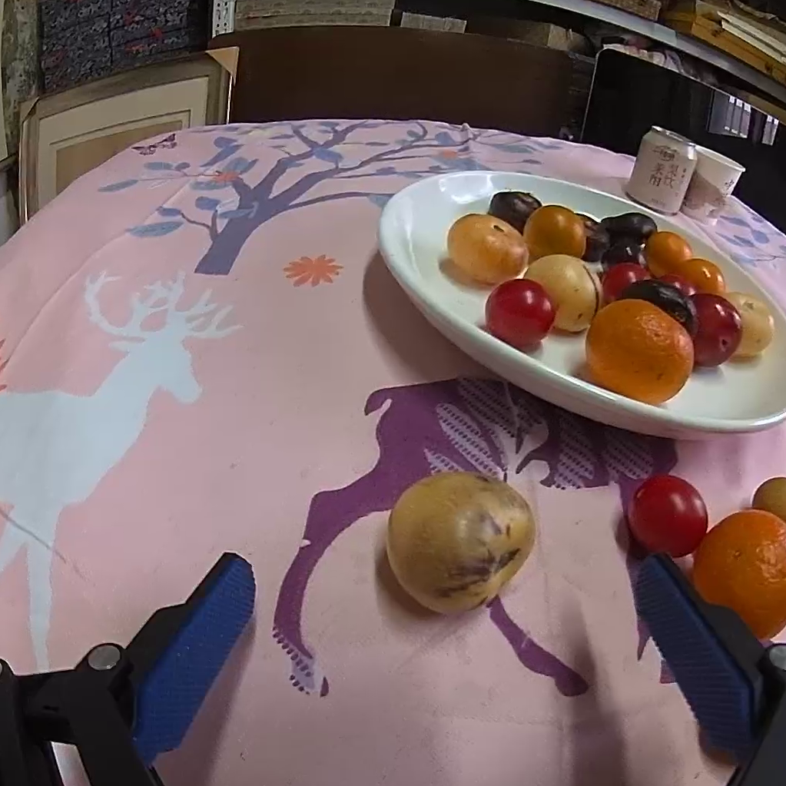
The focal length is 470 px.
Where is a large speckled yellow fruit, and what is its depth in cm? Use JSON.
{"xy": [461, 533], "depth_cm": 11.3}
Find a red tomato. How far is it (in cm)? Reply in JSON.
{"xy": [666, 516], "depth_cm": 14.4}
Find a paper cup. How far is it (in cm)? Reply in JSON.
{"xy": [713, 180], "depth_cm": 41.5}
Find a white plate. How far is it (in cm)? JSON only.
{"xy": [751, 395], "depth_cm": 21.4}
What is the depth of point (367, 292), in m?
0.237
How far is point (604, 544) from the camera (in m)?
0.158
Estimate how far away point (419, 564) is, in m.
0.115
